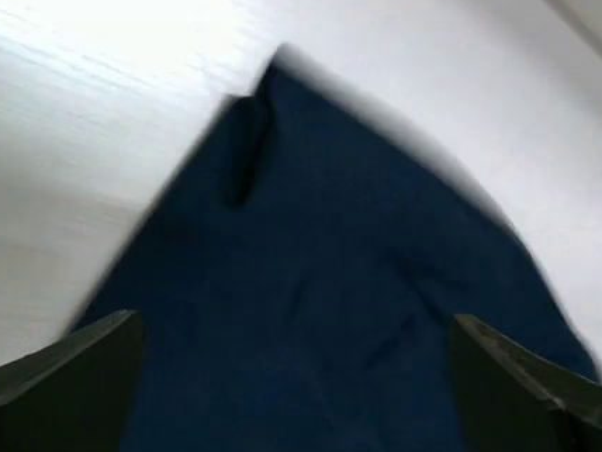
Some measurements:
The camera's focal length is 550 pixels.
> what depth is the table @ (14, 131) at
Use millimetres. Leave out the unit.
205
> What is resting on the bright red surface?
The surface is whitish, not red; fabric rests there.
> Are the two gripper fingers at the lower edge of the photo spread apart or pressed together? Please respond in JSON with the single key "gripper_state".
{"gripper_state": "spread apart"}
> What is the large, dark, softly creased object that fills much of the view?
It is a piece of dark navy blue fabric, possibly a garment.
